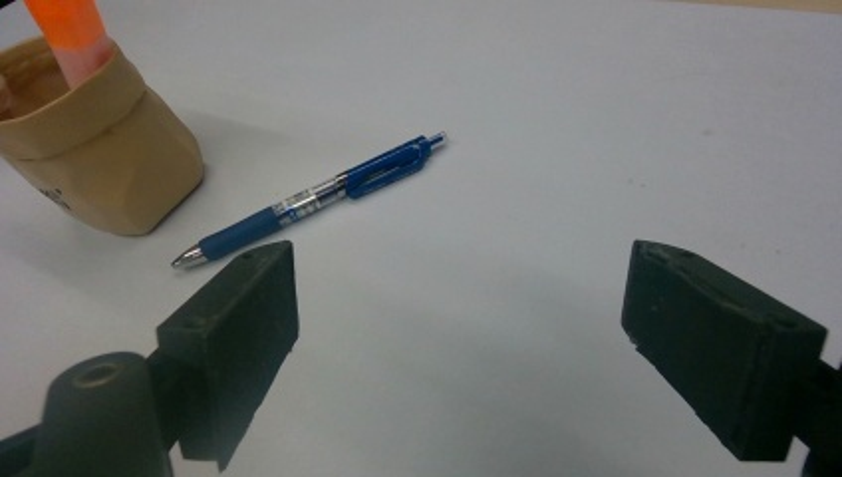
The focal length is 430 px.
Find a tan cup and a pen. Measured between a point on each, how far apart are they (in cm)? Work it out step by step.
Tan cup: at (98, 144), depth ≈ 18.6 cm
Pen: at (398, 163), depth ≈ 22.0 cm
Offset in the image plane ≈ 12.9 cm
Depth offset = 22.0 - 18.6 = 3.4 cm
Total distance = sqrt(offset in the image plane^2 + depth offset^2) = sqrt(12.9^2 + 3.4^2) = 13.3 cm
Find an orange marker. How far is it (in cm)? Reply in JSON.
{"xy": [68, 20], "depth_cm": 16.4}
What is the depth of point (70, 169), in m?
0.186
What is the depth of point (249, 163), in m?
0.248
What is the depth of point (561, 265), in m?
0.180
